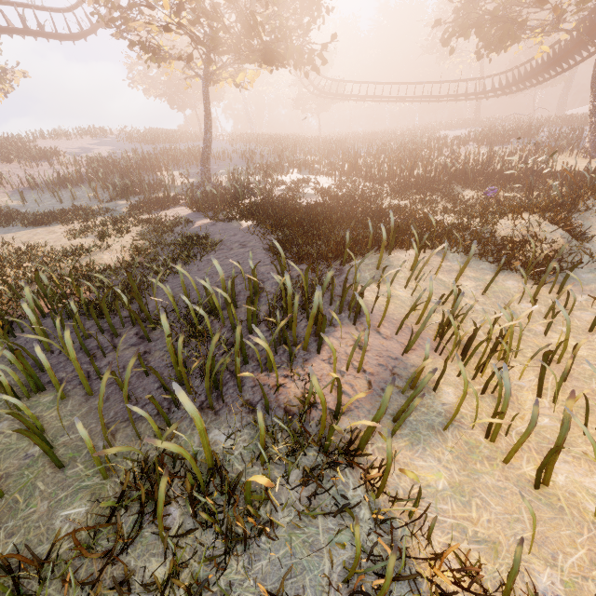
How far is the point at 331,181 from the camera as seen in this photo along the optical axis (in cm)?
1906

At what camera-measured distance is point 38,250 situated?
10406 millimetres

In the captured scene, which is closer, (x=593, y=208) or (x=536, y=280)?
(x=536, y=280)

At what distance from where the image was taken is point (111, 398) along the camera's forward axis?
4039mm

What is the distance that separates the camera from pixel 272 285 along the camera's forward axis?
6797mm

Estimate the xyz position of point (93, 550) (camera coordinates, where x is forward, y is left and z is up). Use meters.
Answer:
(2.45, 1.68, -2.08)

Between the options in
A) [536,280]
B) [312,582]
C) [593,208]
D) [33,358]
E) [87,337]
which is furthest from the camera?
[593,208]

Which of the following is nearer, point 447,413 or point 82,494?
point 82,494

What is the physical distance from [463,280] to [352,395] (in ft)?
17.3

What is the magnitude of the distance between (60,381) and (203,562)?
3.65 meters

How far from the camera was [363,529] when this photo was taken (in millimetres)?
2711

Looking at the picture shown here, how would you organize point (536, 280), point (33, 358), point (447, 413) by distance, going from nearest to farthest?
point (447, 413)
point (33, 358)
point (536, 280)

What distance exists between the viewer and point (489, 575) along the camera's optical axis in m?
2.46

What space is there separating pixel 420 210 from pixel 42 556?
44.9 ft

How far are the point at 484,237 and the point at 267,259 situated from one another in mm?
6313

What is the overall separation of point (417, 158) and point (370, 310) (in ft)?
58.2

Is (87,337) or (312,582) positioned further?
(87,337)

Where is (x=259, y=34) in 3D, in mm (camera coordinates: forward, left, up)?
(12164, 1578, 10739)

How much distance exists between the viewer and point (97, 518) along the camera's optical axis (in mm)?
2678

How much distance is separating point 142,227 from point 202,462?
11.5 metres

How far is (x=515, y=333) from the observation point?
237 inches

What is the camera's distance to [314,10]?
14.7m

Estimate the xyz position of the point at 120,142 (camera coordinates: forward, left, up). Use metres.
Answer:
(37.75, 22.47, 19.64)
